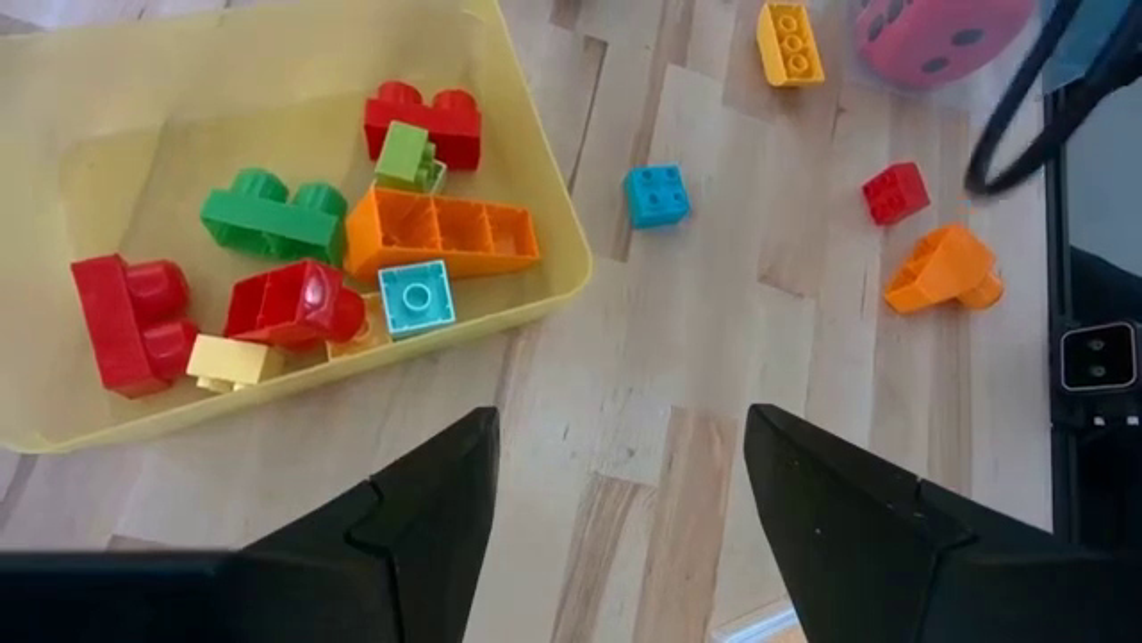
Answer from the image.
Between the small blue block at column 414, row 284 and the red block at column 132, row 295, the bigger one in real life is the red block.
Carrying the yellow bin at column 148, row 106 to the small blue block at column 414, row 284 means a horizontal move to the right in the frame.
direction to move the small blue block at column 414, row 284 to reach the red block at column 132, row 295, left or right: left
Given the location of the small blue block at column 414, row 284, the move that brings the green block at column 263, row 225 there in camera terms is 7.9 centimeters right, 3.0 centimeters down and 0.5 centimeters back.
The answer for where the yellow bin at column 148, row 106 is vertically in the image relative to the red block at column 132, row 295 is up.
